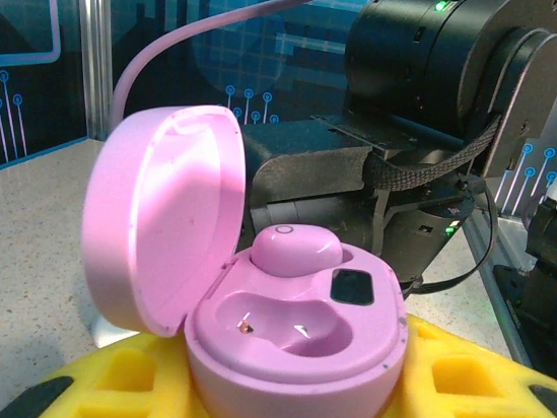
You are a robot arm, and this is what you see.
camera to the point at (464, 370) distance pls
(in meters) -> Maybe 0.073 m.
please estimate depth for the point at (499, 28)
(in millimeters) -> Approximately 135 mm.
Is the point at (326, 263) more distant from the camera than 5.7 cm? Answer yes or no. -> yes
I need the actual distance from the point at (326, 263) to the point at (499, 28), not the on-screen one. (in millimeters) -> They're about 113 mm apart.
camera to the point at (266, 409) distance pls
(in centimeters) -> I'd estimate 6.4 cm.
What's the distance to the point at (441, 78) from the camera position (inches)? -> Around 5.6 in.
